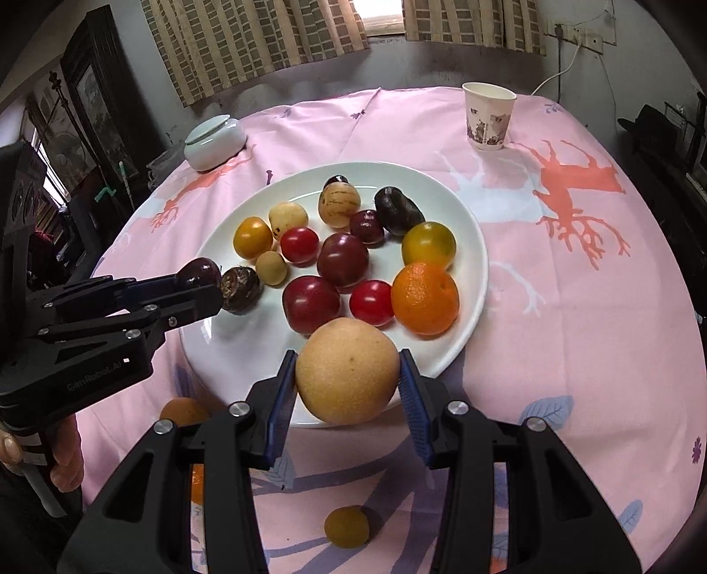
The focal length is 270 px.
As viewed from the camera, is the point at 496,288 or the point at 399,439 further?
the point at 496,288

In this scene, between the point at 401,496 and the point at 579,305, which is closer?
the point at 401,496

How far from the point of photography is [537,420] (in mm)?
62

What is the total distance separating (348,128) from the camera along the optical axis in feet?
1.313

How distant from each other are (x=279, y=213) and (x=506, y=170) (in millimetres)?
257

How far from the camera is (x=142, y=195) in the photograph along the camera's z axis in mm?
1257

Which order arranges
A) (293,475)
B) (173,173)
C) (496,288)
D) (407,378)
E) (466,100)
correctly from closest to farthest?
(407,378), (293,475), (496,288), (466,100), (173,173)

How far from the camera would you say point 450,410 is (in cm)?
7.2

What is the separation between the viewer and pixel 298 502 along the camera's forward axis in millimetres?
132

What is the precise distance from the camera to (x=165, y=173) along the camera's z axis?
0.882 m

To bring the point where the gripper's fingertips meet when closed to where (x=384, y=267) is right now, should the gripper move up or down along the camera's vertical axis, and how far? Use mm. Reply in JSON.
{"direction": "up", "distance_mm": 54}

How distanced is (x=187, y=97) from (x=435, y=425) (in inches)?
59.33

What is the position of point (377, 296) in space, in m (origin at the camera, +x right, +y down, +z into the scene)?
(0.017, 0.005, 0.171)

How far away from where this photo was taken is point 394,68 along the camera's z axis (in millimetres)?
759

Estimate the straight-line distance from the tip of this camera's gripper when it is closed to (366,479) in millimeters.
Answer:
80

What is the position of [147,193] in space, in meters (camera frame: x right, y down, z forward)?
(-1.239, -0.584, 1.245)

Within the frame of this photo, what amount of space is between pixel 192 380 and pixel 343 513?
163 mm

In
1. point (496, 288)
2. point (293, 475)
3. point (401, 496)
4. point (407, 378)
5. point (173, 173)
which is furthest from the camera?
point (173, 173)

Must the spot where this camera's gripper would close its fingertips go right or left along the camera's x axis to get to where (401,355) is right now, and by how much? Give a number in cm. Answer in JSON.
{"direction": "right", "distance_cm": 2.1}

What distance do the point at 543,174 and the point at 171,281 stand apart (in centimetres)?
37.3

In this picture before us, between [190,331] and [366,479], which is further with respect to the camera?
[190,331]

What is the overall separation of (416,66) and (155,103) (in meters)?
1.417

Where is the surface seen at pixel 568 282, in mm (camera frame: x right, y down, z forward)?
(172, -5, 164)

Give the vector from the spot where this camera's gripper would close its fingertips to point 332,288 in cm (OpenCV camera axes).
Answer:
(-1.3, -3.7, 5.1)

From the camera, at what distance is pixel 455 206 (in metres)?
0.204

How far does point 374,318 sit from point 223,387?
112mm

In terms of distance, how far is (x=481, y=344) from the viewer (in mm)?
165
